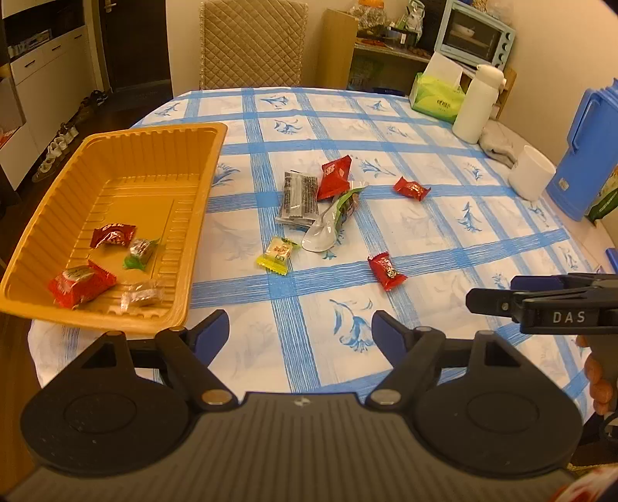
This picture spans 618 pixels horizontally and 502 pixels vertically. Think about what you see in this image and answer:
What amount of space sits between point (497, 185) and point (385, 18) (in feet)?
3.24

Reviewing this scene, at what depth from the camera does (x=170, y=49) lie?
1.04 meters

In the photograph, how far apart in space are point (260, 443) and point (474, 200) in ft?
1.54

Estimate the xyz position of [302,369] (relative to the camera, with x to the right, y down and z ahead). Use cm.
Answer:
(0.0, 10.5, 22.7)

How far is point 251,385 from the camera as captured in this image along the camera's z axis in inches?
8.38

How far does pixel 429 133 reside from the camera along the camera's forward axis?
531 mm

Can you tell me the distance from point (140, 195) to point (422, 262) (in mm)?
361

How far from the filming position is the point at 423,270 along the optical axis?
305 mm

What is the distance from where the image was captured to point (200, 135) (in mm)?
334

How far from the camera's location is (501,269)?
31.7cm

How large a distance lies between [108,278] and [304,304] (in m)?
0.20

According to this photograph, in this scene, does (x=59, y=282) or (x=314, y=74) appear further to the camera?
(x=314, y=74)

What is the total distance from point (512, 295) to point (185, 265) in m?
0.23

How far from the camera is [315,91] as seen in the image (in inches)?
23.34

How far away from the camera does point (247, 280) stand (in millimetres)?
276

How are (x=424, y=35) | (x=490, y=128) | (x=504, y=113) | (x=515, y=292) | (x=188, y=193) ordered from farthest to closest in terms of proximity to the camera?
1. (x=504, y=113)
2. (x=424, y=35)
3. (x=490, y=128)
4. (x=188, y=193)
5. (x=515, y=292)

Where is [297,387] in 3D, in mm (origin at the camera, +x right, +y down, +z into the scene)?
(-4, 118, 216)

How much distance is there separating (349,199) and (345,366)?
186 mm

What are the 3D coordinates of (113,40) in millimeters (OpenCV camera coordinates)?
(-1923, -2076, 1889)

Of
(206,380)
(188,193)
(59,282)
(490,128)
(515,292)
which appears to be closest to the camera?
(206,380)

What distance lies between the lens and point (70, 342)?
0.20 meters

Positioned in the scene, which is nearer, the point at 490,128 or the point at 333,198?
the point at 333,198

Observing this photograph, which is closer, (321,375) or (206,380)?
(206,380)
